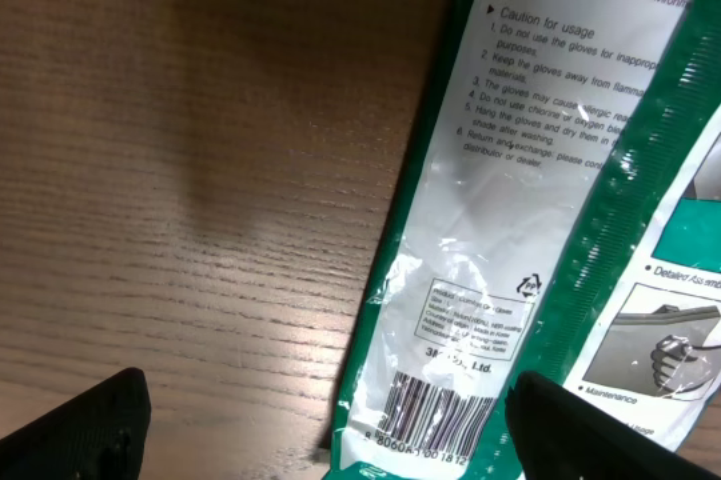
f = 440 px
Any idea how wide the barcode @ 434,420 is? About 34mm across.
How far is the barcode @ 434,420 from me, looking through this camera? Looks like 152mm.
